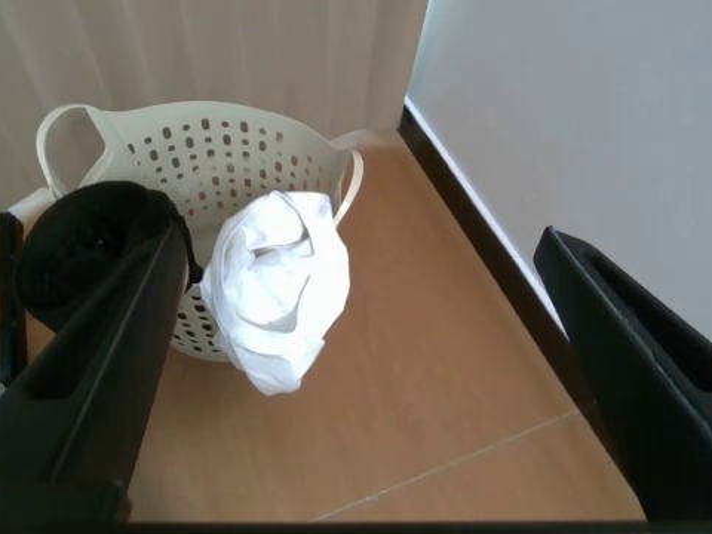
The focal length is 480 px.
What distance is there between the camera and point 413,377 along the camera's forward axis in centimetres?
93.0

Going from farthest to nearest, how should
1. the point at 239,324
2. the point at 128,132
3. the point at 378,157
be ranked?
the point at 378,157 → the point at 128,132 → the point at 239,324

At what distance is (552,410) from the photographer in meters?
0.942

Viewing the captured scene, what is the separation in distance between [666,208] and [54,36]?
1.029 meters

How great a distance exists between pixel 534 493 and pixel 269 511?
45.3cm

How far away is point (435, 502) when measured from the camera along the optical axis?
80.3cm

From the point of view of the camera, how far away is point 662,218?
0.732m

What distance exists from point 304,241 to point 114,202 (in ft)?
0.932

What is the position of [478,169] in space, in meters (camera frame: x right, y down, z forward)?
(0.270, -0.216, 1.080)

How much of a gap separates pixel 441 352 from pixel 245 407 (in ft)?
1.298

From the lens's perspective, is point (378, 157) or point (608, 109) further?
point (378, 157)

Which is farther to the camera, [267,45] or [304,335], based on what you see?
[267,45]

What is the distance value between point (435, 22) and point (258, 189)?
1.773ft

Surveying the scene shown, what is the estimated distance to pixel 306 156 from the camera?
2.837ft

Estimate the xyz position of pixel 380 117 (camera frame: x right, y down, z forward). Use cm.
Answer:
(6.4, -40.1, 129.4)

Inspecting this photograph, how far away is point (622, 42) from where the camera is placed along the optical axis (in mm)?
704

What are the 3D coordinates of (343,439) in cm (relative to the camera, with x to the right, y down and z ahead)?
(-2.3, 30.5, 84.5)

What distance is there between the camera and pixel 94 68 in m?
0.873

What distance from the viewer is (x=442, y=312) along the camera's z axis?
1024mm

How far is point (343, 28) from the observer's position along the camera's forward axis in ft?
3.385

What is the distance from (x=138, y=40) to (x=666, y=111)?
866 millimetres

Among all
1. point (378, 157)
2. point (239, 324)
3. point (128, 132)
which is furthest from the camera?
point (378, 157)

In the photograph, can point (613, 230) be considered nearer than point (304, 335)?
No
